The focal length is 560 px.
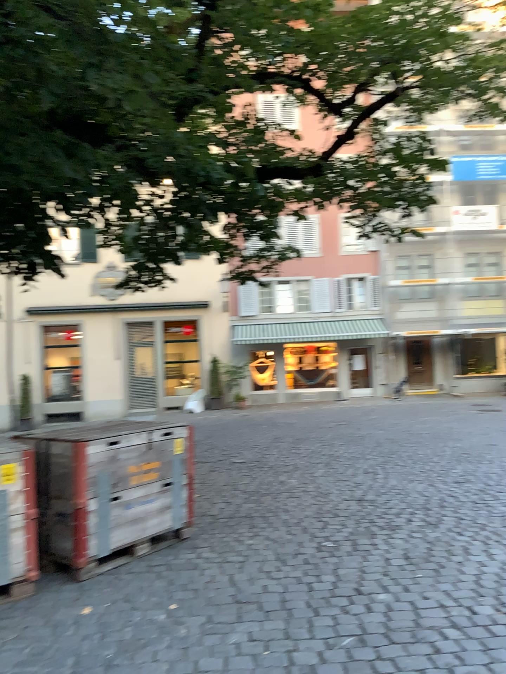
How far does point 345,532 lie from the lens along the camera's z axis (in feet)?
15.0

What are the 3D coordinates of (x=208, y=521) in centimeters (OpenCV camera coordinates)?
(-38, 168, 494)

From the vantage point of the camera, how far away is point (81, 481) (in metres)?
3.93

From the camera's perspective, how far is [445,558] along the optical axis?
396 centimetres

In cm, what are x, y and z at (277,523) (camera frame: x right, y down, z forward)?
(21, 166, 482)

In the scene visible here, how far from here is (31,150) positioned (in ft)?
13.1

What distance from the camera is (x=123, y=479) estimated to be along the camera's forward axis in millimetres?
4152

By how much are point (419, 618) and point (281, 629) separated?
76cm

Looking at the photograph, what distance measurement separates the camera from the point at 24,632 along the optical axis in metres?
3.07

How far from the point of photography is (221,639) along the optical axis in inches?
115

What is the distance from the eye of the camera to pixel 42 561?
403cm

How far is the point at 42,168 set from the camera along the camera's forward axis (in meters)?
4.28

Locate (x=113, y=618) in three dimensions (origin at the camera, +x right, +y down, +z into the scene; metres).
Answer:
(-0.79, 1.64, 3.19)

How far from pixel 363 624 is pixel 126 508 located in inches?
75.5
